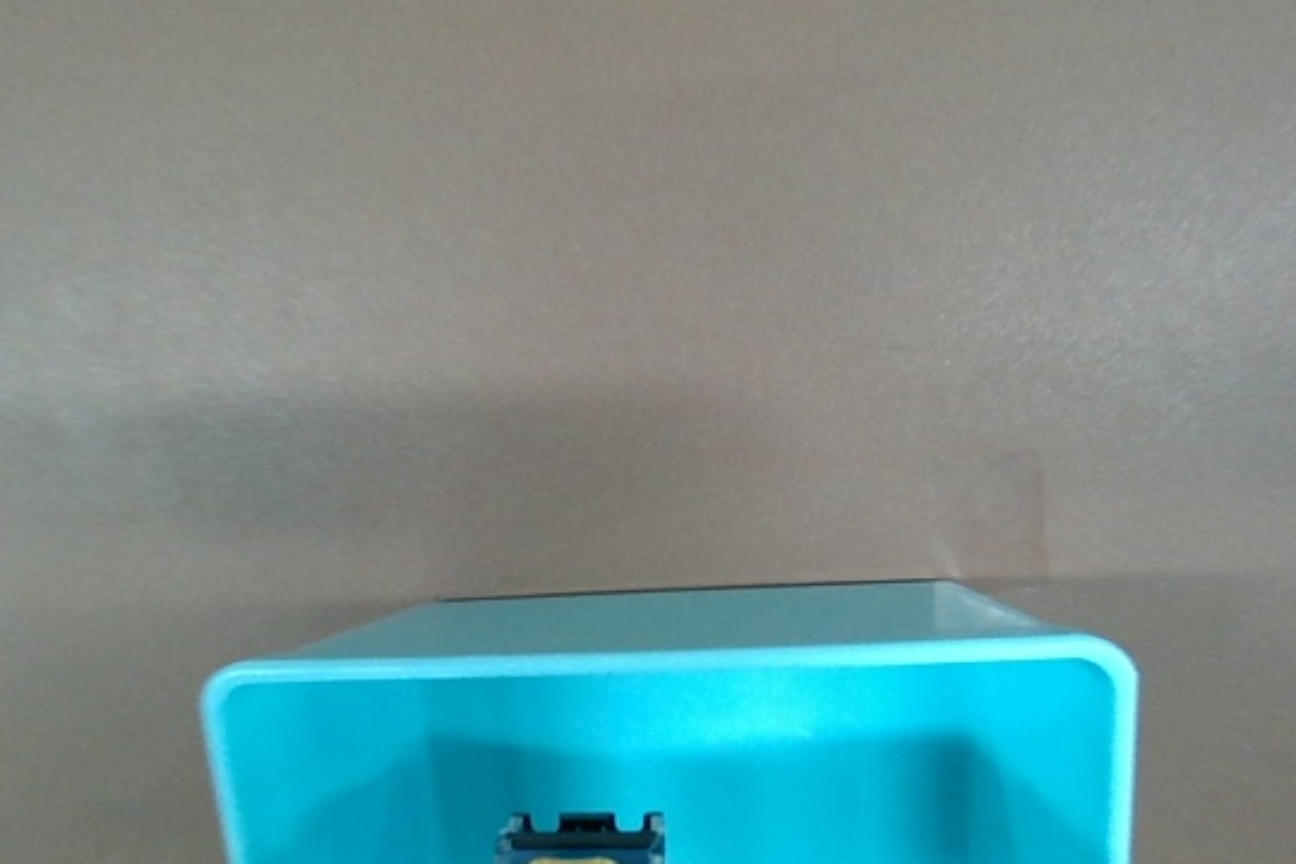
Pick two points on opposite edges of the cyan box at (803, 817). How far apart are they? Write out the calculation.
Physical size ≈ 14.2 cm
Edge pixels: (213, 756), (1129, 852)
Apparent size = √((1129 − 213)² + (852 − 756)²) = 921 px
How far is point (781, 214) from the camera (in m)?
0.193
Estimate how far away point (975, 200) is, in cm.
18.8
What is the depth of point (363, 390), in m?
0.210
